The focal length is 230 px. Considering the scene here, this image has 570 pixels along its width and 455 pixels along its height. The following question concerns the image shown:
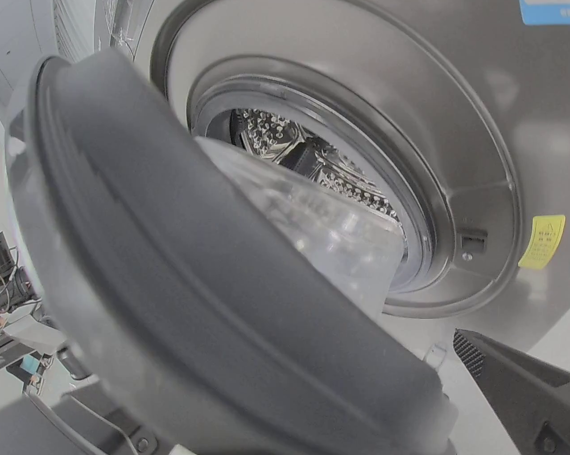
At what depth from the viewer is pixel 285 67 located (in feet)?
0.42

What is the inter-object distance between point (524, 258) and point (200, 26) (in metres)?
0.28

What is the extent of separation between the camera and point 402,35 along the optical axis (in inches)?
2.72

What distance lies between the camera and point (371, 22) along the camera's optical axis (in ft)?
0.24

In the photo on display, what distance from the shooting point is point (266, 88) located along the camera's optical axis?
15.0 cm

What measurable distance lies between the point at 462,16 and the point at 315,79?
0.286ft

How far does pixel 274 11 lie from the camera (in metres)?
0.10

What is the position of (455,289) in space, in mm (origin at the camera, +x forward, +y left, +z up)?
(187, -165, -65)

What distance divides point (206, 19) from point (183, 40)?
42mm

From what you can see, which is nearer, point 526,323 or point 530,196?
point 530,196

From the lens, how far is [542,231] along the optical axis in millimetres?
81

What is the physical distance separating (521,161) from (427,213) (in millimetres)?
78

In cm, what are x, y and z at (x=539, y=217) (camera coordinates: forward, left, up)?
(7.7, -13.4, 0.4)

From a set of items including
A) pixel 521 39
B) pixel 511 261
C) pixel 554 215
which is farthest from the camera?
pixel 511 261

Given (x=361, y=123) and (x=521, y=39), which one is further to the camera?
(x=361, y=123)

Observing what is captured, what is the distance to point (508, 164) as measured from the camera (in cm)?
7.6

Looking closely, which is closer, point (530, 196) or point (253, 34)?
point (530, 196)

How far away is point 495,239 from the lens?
114mm

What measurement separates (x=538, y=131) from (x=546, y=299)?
0.522ft

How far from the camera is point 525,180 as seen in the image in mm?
73

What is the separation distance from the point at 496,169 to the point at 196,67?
237mm

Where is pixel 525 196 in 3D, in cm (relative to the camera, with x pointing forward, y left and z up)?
(7.8, -12.1, 1.5)

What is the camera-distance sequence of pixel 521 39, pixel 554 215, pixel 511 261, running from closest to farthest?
pixel 521 39
pixel 554 215
pixel 511 261
